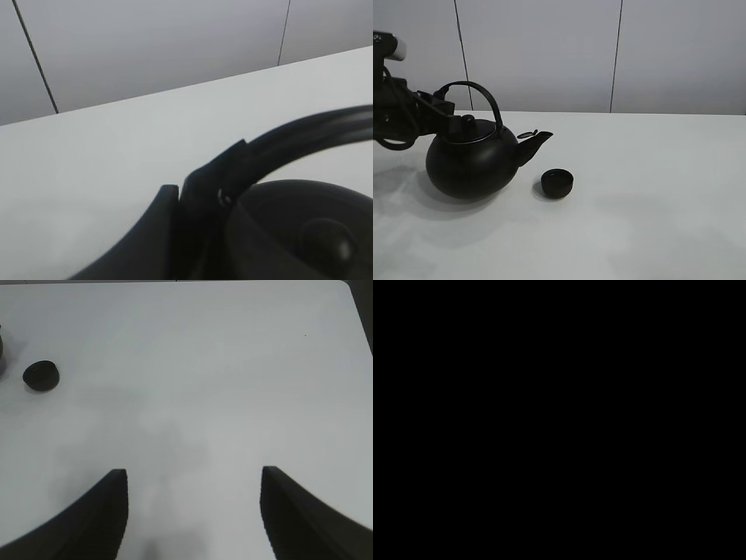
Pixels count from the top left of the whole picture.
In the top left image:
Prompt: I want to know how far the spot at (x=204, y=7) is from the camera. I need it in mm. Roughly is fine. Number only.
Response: 532

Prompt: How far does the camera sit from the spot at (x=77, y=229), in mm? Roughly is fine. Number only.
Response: 343

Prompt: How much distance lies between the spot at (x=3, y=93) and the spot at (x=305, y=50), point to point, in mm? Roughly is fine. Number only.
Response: 471

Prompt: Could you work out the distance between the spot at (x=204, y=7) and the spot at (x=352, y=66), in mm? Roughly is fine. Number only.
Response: 217

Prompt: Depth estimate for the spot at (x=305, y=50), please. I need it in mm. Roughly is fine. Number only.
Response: 662

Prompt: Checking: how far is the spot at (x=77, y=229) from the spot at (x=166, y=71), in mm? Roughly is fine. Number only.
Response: 304

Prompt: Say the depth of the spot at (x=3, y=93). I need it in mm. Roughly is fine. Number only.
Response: 505

